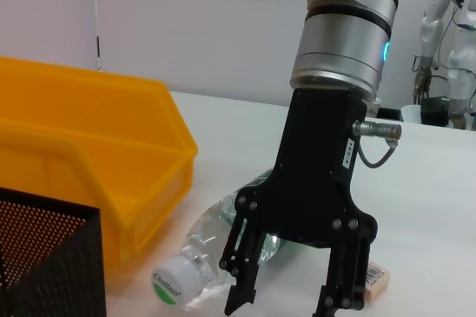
To move the white cap at (x=176, y=280) onto the spot where the bottle at (x=192, y=271) is, which way and how far in camera left/right, up/down and forward/back? [millimetres] Use signs: + is right and down and forward.
[9, -3, 9]
Would you say the white cap at (x=176, y=280) is wider than 60 mm?
No.
